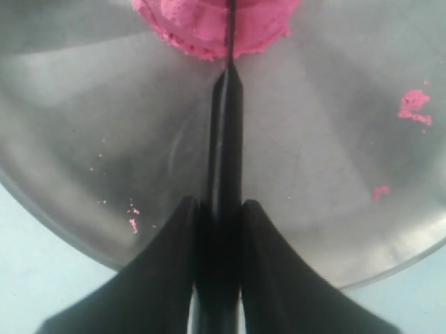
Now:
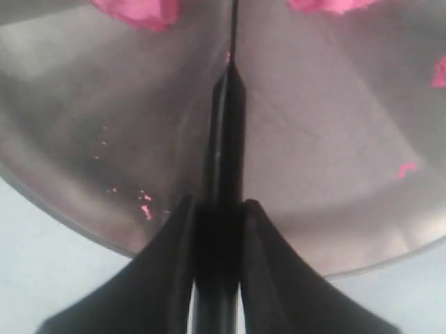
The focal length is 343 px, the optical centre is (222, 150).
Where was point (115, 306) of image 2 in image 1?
on the gripper
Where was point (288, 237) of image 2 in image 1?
hidden
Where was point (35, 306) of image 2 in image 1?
out of view
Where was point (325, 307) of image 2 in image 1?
on the gripper
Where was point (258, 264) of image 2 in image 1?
on the gripper
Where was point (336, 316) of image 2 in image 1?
on the gripper
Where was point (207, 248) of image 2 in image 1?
on the gripper
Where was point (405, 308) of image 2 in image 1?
out of view
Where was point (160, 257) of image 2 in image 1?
on the gripper
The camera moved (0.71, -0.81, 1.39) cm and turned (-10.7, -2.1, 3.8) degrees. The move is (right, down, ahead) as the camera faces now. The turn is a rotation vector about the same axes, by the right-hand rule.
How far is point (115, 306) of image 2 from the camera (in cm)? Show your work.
In image 1: it moves with the camera, so can't triangulate
Depth by eye ~ 6.3 cm
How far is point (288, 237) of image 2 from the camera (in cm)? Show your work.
In image 1: hidden, so can't triangulate
Depth by eye ~ 14.4 cm
